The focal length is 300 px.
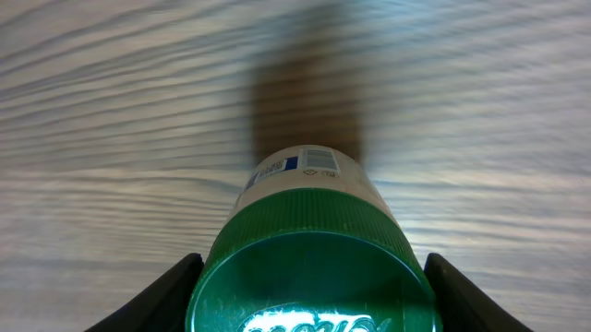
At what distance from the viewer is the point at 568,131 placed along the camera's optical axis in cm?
14.6

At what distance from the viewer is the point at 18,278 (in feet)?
0.775

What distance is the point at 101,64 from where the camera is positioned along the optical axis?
158 millimetres

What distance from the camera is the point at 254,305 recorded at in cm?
7.0

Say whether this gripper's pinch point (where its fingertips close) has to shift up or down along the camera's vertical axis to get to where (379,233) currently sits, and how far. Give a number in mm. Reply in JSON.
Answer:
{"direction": "up", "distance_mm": 18}

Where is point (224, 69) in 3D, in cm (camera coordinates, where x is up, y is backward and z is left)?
(4.9, -15.2, 3.7)

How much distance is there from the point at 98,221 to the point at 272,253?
18.8 cm

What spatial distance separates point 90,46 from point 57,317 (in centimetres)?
23.5

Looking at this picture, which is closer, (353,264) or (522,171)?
(353,264)

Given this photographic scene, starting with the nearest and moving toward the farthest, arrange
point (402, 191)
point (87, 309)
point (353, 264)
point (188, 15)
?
point (353, 264) → point (188, 15) → point (402, 191) → point (87, 309)

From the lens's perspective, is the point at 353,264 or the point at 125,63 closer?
the point at 353,264

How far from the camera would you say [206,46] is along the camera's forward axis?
0.148m

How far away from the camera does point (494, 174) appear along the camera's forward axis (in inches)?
6.28

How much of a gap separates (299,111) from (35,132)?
161 millimetres

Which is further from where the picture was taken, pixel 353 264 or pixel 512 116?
pixel 512 116

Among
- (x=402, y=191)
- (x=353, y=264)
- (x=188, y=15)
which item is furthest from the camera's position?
(x=402, y=191)

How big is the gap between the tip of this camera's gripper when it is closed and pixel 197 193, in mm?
109

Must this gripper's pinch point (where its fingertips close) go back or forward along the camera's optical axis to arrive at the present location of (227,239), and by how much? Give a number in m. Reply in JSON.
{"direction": "back", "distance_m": 0.020}

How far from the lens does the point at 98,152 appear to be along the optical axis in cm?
18.0

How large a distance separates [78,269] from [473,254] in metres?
0.278

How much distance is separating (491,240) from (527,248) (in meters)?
0.022

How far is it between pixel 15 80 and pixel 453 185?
0.825 feet

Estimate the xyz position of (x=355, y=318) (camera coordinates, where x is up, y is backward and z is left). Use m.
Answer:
(-0.038, -0.074, -0.015)

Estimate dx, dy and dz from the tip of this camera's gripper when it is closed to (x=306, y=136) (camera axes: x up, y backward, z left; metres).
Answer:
(0.050, -0.067, -0.006)

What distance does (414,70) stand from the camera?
0.468ft

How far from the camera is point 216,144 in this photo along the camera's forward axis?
0.170m

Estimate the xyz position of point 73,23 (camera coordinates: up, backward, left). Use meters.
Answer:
(0.073, -0.151, 0.113)
